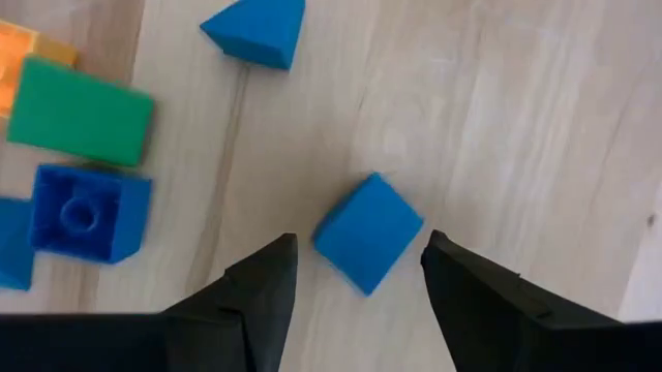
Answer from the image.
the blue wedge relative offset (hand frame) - 3.5 cm left / 6.5 cm up / 3.2 cm forward.
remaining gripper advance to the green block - 2.4 cm.
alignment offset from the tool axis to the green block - 10.0 cm left / 3.9 cm up.
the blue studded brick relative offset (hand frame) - 10.2 cm left / 0.3 cm up / 1.9 cm forward.
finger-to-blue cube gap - 2.1 cm.
